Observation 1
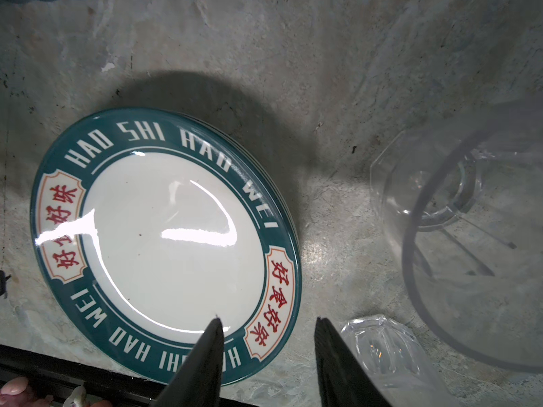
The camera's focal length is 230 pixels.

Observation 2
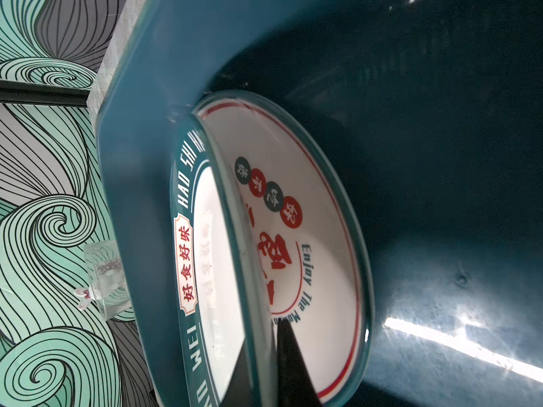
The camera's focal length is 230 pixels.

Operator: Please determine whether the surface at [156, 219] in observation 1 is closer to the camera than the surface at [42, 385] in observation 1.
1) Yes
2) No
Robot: 1
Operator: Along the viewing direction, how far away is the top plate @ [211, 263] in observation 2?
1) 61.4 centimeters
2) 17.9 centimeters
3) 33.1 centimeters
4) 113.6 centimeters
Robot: 2
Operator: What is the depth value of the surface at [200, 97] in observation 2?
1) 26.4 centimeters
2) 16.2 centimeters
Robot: 2
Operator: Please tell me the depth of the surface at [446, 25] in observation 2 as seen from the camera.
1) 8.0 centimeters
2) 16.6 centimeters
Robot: 1
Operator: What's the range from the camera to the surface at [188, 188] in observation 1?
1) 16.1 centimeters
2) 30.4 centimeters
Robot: 1
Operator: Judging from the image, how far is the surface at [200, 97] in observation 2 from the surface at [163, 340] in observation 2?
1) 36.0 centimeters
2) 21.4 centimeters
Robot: 2
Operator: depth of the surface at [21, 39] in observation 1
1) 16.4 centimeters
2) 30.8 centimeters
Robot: 1
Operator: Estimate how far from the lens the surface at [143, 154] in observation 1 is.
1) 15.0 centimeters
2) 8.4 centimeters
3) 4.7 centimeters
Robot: 1
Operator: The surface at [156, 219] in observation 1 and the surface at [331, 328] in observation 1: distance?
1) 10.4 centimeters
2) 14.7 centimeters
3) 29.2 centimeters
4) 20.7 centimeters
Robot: 2
